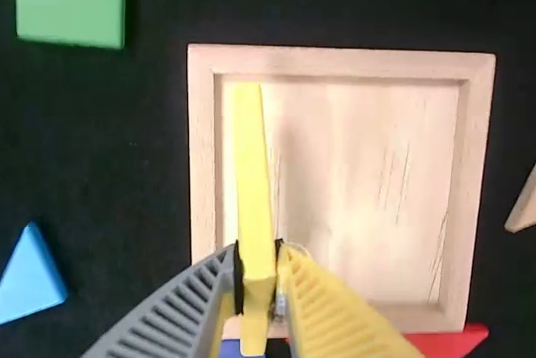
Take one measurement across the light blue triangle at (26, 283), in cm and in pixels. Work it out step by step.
Physical span ≈ 2.5 cm
Endpoints: (3, 273), (63, 301)
Span in pixels = sqrt((63 - 3)^2 + (301 - 273)^2) = 66 px
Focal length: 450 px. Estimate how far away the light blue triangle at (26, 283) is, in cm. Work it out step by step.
Depth = focal length * physical span / span in pixels = 450 * 2.5 / 66 = 17.0 cm
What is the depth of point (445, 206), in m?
0.19
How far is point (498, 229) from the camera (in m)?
0.20
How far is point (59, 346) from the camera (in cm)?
18.8
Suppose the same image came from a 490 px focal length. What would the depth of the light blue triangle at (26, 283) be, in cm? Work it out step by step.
Depth = focal length * physical span / span in pixels = 490 * 2.5 / 66 = 18.6 cm
